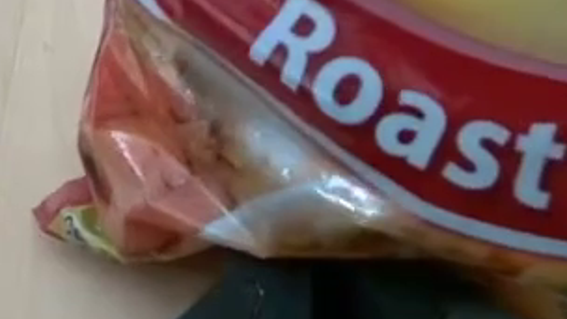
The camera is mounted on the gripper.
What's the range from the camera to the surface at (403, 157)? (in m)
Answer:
It's roughly 0.072 m from the lens.
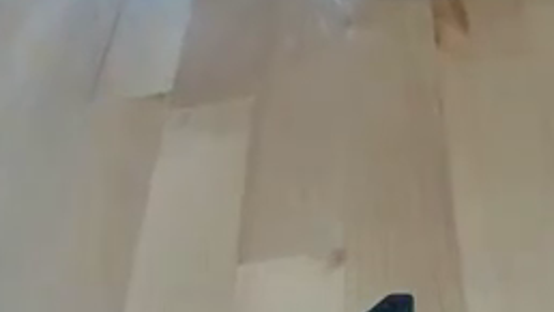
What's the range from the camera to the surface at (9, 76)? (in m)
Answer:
It's roughly 0.441 m from the lens.
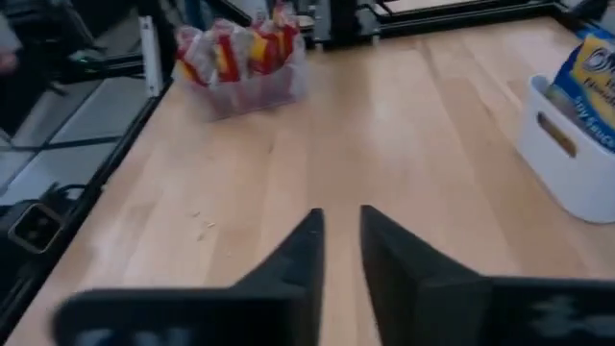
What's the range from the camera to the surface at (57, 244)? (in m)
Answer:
It's roughly 0.352 m from the lens.
